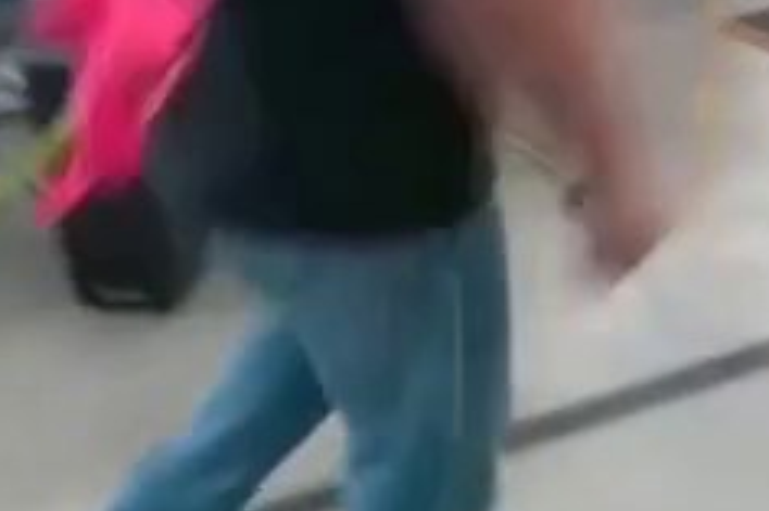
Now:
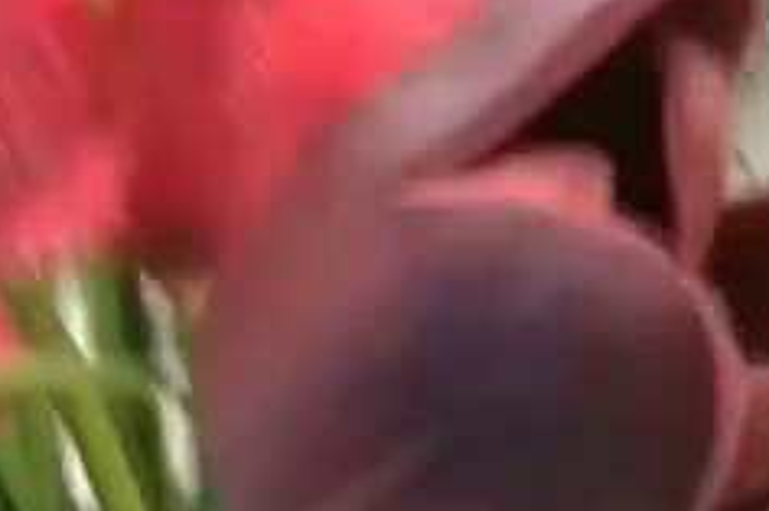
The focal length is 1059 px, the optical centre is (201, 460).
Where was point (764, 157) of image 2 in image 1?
hidden
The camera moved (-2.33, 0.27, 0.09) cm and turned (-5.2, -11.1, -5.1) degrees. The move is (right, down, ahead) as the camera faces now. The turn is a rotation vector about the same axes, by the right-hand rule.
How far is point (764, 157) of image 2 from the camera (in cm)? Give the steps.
Same point in image 1: hidden, so can't triangulate
Depth ≈ 223.6 cm
